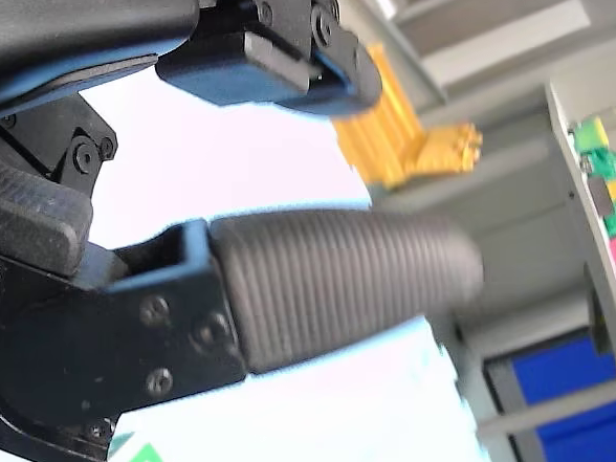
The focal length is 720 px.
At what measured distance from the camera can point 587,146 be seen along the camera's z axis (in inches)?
68.32

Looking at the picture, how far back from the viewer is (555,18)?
2.204 metres

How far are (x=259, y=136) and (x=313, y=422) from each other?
0.567 ft

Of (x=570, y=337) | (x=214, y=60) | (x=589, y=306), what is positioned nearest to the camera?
(x=214, y=60)

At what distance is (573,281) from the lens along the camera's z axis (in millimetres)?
2384

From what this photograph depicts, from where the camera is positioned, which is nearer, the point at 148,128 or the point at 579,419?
the point at 148,128

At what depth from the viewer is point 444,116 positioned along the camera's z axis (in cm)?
243.0

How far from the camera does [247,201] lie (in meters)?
0.391

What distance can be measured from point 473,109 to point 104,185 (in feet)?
7.316

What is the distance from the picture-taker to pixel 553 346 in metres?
2.495

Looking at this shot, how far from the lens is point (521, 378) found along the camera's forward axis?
265.0 cm

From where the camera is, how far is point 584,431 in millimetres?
2677

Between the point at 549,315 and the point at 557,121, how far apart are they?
115.4 centimetres

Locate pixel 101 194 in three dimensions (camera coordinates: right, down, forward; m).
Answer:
(-0.084, -0.015, 0.285)

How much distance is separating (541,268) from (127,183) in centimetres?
230.4

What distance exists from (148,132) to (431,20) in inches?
87.90

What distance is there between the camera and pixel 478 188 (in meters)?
2.403

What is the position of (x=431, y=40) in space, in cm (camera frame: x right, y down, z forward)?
(44.2, -68.0, 242.4)

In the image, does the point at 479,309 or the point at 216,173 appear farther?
the point at 479,309

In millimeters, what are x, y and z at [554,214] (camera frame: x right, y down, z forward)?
(852, -65, 2324)

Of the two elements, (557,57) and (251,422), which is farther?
(557,57)

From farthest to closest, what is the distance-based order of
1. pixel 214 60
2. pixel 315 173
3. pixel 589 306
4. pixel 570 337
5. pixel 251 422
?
pixel 570 337 → pixel 589 306 → pixel 315 173 → pixel 251 422 → pixel 214 60

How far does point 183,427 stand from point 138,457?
0.106ft
